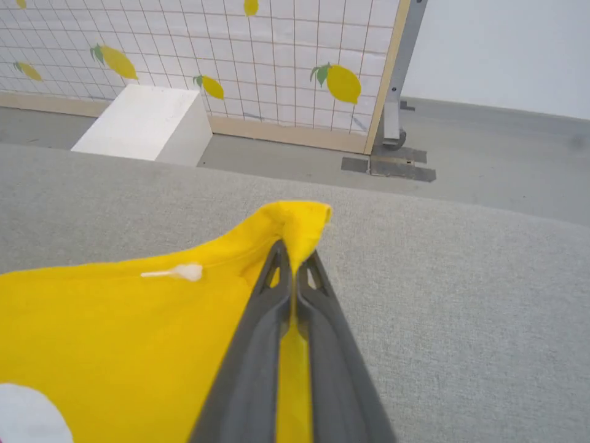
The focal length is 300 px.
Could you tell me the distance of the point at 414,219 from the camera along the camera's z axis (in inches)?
12.43

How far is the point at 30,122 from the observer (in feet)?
3.112

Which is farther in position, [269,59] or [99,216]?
[269,59]

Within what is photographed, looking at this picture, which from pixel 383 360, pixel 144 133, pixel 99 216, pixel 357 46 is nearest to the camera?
pixel 383 360

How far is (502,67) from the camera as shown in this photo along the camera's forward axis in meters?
0.764

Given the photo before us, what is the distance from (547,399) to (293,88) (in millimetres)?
710

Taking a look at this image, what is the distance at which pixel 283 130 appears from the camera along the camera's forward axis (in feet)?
2.771

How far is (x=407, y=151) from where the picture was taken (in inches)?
34.47

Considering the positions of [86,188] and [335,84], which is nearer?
[86,188]

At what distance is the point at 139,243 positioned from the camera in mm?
281

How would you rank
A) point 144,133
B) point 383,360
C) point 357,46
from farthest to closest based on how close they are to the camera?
point 144,133, point 357,46, point 383,360

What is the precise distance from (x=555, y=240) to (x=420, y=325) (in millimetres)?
185

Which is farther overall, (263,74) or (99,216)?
(263,74)

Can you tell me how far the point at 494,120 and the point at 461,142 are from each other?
109 millimetres

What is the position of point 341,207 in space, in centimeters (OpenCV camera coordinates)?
(4.9, -1.5, 32.1)

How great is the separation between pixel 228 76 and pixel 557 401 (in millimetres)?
798

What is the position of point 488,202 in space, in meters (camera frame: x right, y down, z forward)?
(0.483, -0.048, 0.770)

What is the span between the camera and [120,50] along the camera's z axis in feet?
2.407

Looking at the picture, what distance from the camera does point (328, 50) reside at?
64.5 cm

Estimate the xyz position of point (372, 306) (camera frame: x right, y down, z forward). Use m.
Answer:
(0.064, 0.070, 0.253)

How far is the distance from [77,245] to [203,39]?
588 millimetres

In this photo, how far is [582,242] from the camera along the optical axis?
1.019 feet

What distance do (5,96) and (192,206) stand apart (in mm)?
1150
